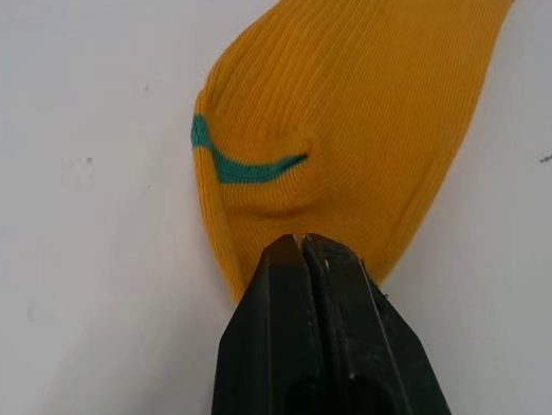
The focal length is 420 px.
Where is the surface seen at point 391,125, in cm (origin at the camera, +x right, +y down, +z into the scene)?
(3.2, -2.3, 11.6)

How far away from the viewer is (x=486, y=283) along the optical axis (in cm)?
9.8

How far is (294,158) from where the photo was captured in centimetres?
10.6

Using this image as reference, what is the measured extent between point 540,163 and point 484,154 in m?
0.016

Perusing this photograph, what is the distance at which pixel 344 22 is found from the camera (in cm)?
12.5

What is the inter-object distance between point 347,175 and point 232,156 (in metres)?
0.030

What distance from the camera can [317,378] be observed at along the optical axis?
0.057 m

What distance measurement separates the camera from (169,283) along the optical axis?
3.83 inches

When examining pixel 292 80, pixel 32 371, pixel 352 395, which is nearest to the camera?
pixel 352 395

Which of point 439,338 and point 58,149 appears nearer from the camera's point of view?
point 439,338

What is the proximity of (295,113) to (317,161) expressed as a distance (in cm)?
1.5

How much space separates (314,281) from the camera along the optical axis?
0.075 meters

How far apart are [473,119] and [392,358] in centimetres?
8.5

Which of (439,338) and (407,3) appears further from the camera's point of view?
(407,3)

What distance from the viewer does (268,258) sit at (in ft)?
0.256

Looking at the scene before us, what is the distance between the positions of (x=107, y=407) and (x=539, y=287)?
101mm

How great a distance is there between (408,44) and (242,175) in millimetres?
70

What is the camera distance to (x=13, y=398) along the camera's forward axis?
8.7 centimetres

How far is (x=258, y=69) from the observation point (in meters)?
0.111

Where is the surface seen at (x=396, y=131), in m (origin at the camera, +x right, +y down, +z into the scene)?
(0.033, -0.021, 0.116)

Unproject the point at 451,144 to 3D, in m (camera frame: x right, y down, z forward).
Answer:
(0.047, -0.017, 0.114)

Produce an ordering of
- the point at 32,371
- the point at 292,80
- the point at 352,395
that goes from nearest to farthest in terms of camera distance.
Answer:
the point at 352,395, the point at 32,371, the point at 292,80

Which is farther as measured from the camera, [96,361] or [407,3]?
[407,3]
